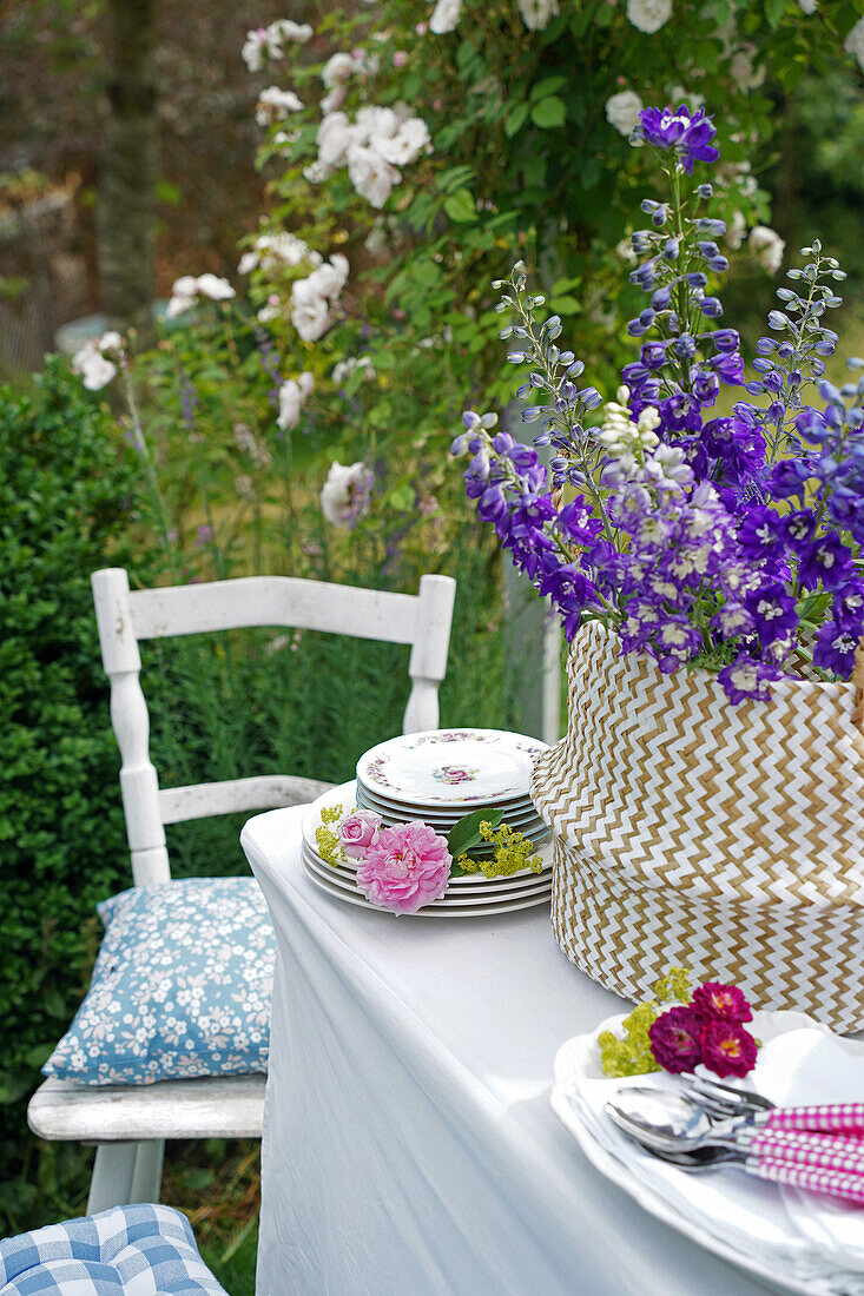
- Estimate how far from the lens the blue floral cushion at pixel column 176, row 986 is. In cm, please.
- About 173.6 centimeters.
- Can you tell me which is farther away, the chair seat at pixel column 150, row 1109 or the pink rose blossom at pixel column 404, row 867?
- The chair seat.
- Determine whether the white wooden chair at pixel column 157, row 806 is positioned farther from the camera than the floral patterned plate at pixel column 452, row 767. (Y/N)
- Y.
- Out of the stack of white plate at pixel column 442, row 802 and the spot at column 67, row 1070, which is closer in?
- The stack of white plate at pixel column 442, row 802.
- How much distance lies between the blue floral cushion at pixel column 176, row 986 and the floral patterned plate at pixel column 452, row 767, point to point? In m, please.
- About 0.504 meters.
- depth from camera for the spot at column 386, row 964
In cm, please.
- About 124.7 centimeters.
